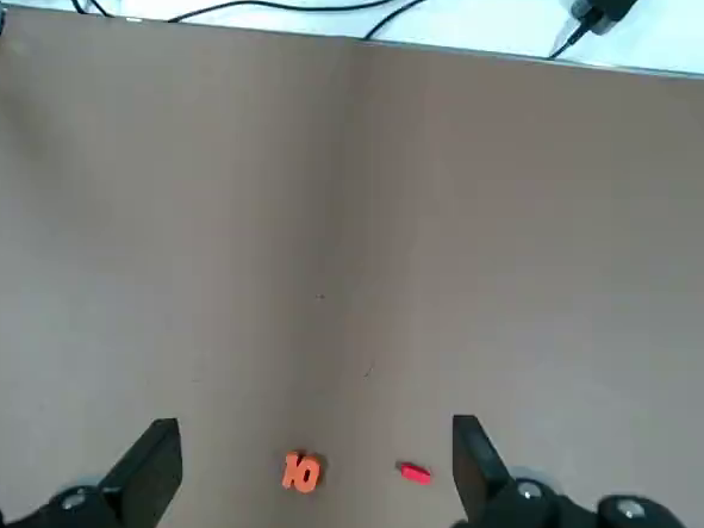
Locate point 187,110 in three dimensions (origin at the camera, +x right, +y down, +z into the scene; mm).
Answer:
(-192, -180, 532)

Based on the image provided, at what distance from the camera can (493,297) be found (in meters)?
0.524

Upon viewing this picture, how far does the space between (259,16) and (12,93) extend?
307 millimetres

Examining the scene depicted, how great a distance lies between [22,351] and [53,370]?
0.043 meters

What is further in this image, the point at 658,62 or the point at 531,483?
the point at 658,62

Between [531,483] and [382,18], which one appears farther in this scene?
[382,18]

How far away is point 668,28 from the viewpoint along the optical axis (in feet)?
1.732

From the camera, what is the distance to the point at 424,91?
0.529 m

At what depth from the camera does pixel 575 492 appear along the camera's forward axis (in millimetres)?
520

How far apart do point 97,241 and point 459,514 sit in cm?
52.0

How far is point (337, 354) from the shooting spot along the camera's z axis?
0.527 meters

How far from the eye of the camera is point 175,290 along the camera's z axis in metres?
0.529

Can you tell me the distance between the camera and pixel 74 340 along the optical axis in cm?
52.9

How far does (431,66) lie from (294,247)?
0.262m

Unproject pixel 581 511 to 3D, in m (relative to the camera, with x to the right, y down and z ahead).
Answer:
(0.048, 0.052, 0.098)

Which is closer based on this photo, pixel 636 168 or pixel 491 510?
pixel 491 510

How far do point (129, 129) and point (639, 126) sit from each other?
23.18 inches

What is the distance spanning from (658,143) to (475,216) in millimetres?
224

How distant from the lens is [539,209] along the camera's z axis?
1.722ft

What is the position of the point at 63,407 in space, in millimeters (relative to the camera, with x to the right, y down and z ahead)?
(-334, 166, 527)

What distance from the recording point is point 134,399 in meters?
0.527
